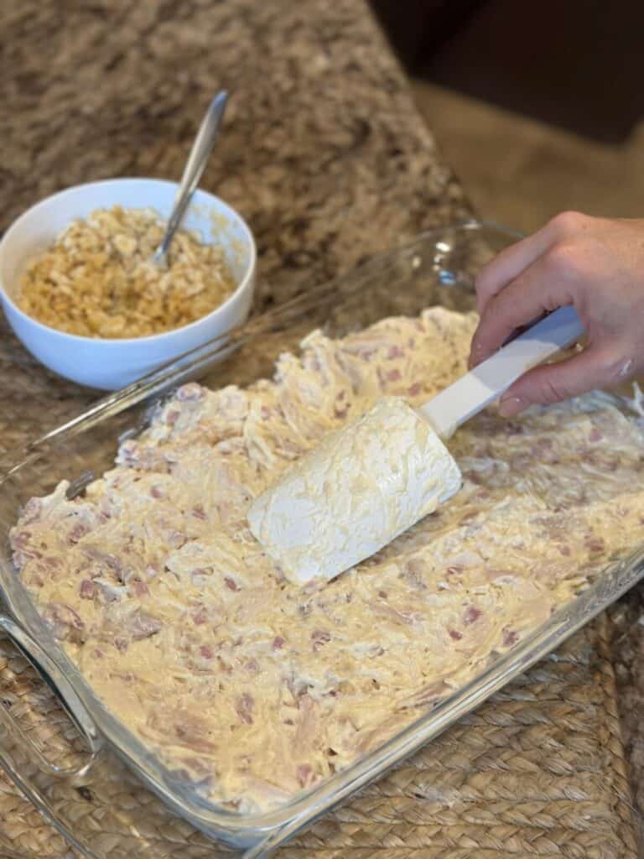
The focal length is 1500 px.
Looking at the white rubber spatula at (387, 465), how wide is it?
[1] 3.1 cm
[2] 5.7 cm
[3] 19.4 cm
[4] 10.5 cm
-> [2]
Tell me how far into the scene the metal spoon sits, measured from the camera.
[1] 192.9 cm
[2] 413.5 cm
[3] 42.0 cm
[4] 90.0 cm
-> [4]
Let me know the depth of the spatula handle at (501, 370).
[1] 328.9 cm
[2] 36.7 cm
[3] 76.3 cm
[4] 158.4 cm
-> [3]
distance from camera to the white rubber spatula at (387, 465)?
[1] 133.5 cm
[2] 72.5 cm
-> [2]
